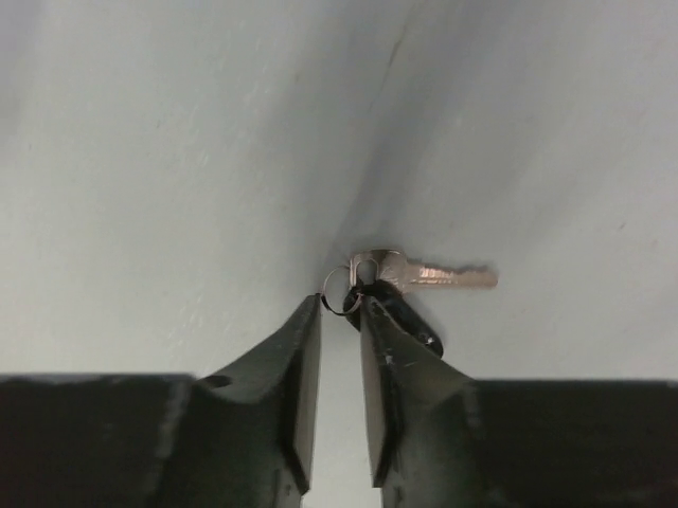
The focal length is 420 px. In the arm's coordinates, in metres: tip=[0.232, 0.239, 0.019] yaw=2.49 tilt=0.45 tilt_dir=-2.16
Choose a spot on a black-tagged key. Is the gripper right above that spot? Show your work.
Black-tagged key: at (387, 295)
Where the gripper would land: (341, 290)
Offset right in the image ≈ 0.017 m
Offset up in the image ≈ -0.001 m
Image right, in the arm's axes = (cos(yaw), sin(yaw)) = (cos(2.49), sin(2.49)) = (-0.795, 0.606)
Image up, in the arm's axes = (-sin(yaw), cos(yaw)) = (-0.606, -0.795)
Move = offset right · image right + offset up · image up = 0.017 · (-0.795, 0.606) + (-0.001) · (-0.606, -0.795) = (-0.013, 0.011) m
Target = tip + move = (0.232, 0.239) + (-0.013, 0.011) = (0.219, 0.250) m
Length of the move = √((-0.013)² + 0.011²) = 0.017 m
Lined up (within 0.02 m)? 0.017 < 0.02, so yes
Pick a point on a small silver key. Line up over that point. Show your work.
Small silver key: at (410, 275)
Where the gripper would land: (341, 290)
Offset right in the image ≈ 0.026 m
Offset up in the image ≈ 0.007 m
Image right, in the arm's axes = (cos(yaw), sin(yaw)) = (cos(2.49), sin(2.49)) = (-0.795, 0.606)
Image up, in the arm's axes = (-sin(yaw), cos(yaw)) = (-0.606, -0.795)
Move = offset right · image right + offset up · image up = 0.026 · (-0.795, 0.606) + 0.007 · (-0.606, -0.795) = (-0.025, 0.010) m
Target = tip + move = (0.232, 0.239) + (-0.025, 0.010) = (0.207, 0.249) m
Length of the move = √((-0.025)² + 0.010²) = 0.027 m
Lined up before the move (within 0.02 m)? 0.027 ≥ 0.02, so no
